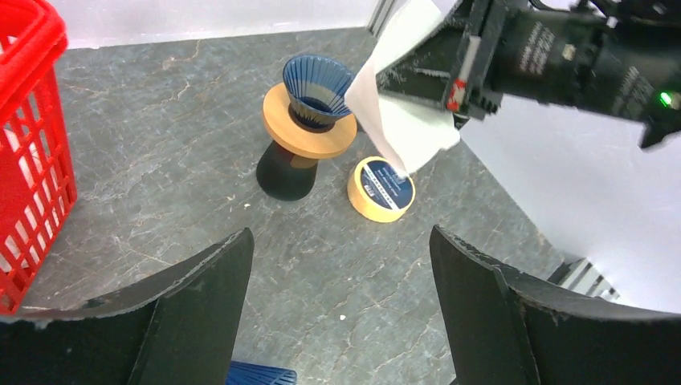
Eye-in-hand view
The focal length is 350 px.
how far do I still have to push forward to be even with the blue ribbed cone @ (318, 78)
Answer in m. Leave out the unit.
0.299
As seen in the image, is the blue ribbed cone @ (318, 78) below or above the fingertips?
above
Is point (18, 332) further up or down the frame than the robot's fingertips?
down
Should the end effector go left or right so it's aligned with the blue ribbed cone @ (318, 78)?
left
